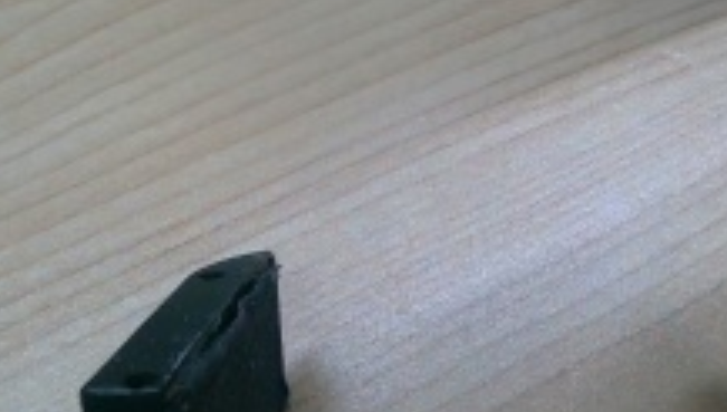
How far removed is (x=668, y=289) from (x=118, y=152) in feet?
0.32

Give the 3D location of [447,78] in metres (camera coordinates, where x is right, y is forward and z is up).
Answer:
(0.016, 0.138, 0.024)

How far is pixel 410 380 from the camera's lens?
0.346ft

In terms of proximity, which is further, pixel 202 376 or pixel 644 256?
pixel 644 256

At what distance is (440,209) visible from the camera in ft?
0.40

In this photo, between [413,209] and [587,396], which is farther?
[413,209]

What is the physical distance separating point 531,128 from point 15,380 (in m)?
0.09

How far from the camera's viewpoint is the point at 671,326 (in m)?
0.11

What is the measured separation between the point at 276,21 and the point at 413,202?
0.169ft

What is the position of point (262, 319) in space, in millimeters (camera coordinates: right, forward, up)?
(-11, 84, -13)

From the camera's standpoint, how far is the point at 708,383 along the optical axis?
0.331ft

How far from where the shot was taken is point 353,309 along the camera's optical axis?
4.45 inches

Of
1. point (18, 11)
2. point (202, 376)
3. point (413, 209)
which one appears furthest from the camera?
point (18, 11)

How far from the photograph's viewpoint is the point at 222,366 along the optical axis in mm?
74

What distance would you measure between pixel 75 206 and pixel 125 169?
0.41 inches

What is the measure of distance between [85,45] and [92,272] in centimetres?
5.2

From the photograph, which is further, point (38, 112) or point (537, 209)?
point (38, 112)

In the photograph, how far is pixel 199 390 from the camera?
0.07m

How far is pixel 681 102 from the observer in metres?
0.13

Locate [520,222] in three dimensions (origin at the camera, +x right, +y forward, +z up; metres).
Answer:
(0.026, 0.119, -0.003)

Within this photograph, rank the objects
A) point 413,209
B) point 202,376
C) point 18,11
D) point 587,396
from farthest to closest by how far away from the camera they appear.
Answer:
point 18,11
point 413,209
point 587,396
point 202,376

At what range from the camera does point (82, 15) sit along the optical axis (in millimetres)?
156

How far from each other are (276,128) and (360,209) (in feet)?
0.08
